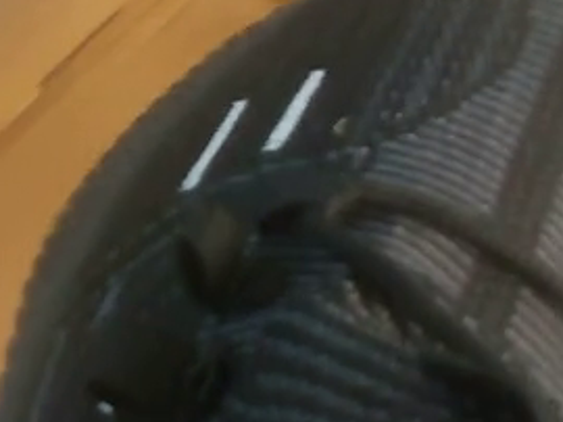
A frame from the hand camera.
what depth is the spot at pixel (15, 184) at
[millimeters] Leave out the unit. 420
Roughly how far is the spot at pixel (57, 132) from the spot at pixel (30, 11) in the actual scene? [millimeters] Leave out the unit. 60
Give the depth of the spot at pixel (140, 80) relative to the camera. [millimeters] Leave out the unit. 444
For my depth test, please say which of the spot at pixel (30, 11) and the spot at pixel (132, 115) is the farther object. spot at pixel (132, 115)
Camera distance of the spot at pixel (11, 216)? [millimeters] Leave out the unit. 416
